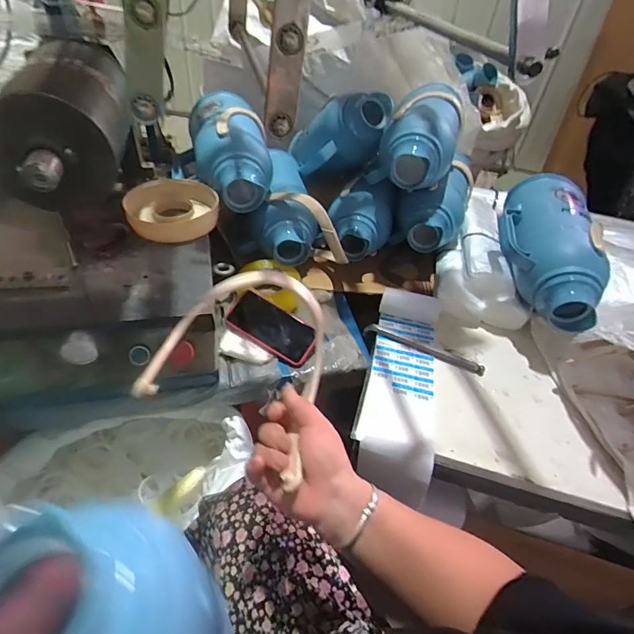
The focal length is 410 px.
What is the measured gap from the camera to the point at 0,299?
0.542 m

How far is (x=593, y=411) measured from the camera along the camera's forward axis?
0.661 meters

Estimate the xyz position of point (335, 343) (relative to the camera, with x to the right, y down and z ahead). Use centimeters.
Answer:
(3.4, 4.9, 76.0)

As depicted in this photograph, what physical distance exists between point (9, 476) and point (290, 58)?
68.9 cm

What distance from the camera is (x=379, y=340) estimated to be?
773mm

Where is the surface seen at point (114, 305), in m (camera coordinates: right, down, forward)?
(-0.287, -0.017, 0.586)

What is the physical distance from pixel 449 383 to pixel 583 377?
211 mm

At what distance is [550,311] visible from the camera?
2.344ft

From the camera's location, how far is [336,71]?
3.379 ft

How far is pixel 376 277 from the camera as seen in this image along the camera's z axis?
903mm

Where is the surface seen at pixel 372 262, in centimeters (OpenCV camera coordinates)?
(12.9, -12.6, 95.7)

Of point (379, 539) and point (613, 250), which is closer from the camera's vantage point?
point (379, 539)

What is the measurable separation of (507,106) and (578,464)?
188.7 cm

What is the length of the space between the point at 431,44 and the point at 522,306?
3.503ft

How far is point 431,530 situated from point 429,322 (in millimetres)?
473

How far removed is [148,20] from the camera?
31.2 centimetres

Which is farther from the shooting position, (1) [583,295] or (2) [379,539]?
(1) [583,295]

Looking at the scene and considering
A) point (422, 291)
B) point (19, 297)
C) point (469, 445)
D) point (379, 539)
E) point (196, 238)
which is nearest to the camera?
point (379, 539)

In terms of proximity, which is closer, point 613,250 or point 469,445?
point 469,445

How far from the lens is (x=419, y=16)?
1.778 ft

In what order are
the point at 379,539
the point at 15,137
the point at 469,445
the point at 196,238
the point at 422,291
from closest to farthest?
the point at 379,539 < the point at 15,137 < the point at 469,445 < the point at 196,238 < the point at 422,291

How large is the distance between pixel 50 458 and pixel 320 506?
0.527m

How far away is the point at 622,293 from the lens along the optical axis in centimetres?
82.6
